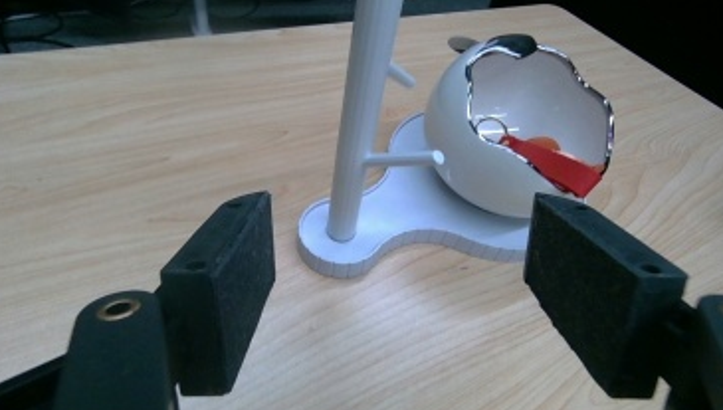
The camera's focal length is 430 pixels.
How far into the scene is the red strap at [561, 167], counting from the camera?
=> about 265mm
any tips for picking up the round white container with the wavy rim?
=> Grip gently, keep it upright
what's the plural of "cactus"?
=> Cacti or cactuses
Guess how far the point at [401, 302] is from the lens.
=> about 281mm
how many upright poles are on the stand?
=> Just one
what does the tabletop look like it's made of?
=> Light wood or wood laminate
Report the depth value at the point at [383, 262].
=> about 299mm
